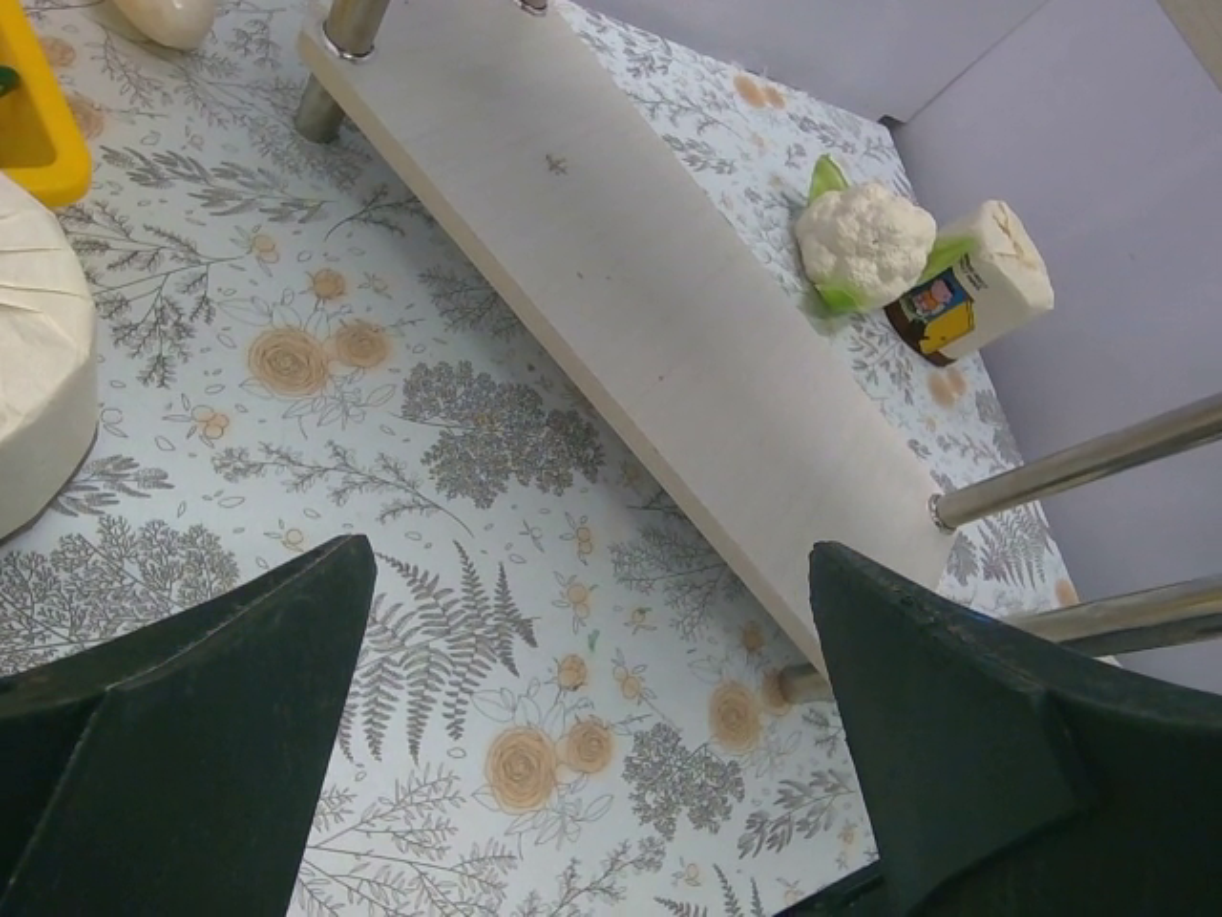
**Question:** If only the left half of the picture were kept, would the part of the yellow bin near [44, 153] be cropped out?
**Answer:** no

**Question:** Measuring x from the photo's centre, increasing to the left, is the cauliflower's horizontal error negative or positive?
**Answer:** negative

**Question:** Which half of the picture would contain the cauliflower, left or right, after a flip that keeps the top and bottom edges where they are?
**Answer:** left

